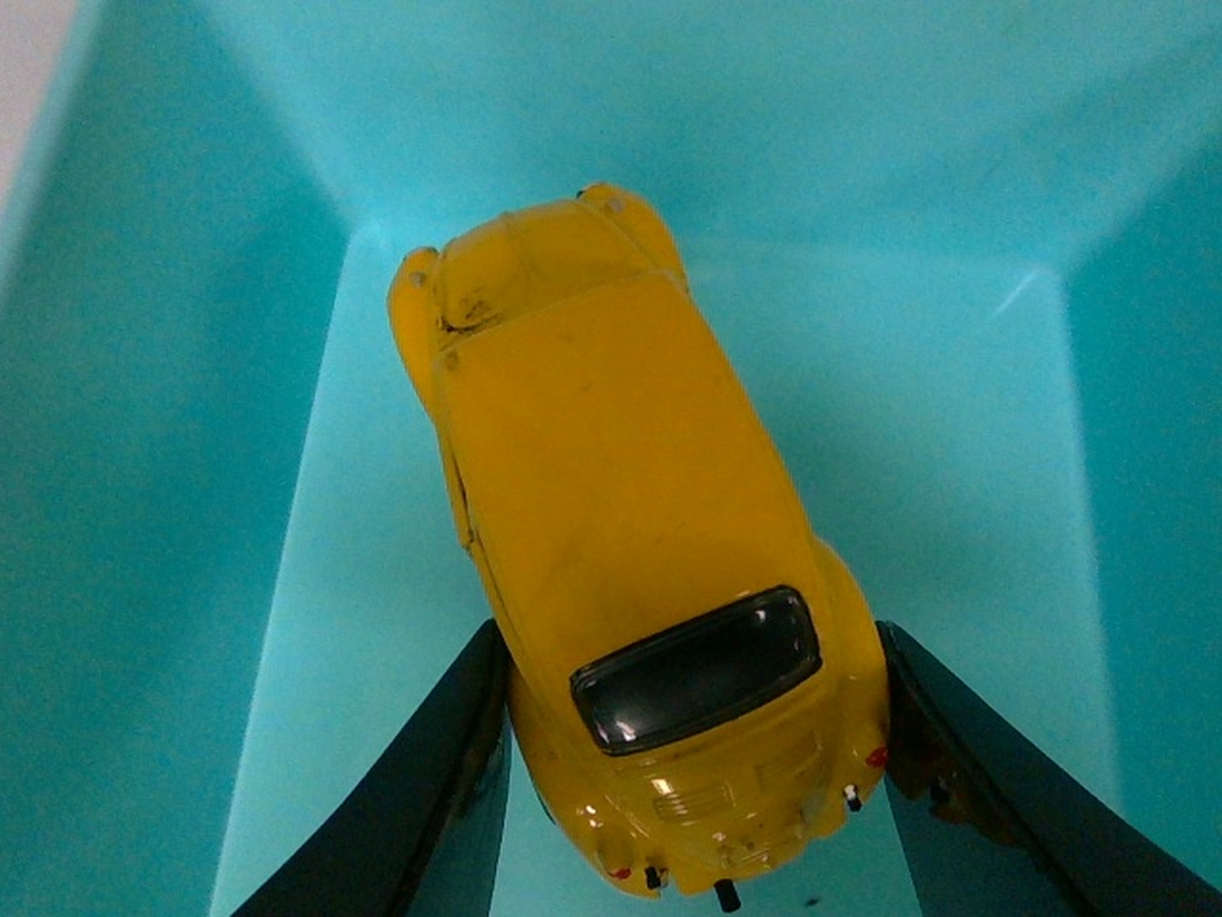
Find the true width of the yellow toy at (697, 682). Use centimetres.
3.4 centimetres, roughly.

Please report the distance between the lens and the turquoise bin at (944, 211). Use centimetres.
20.5 centimetres or so.

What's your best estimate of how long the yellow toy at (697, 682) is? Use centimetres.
8.6 centimetres.

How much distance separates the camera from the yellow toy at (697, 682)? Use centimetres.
About 7.3 centimetres from the camera.

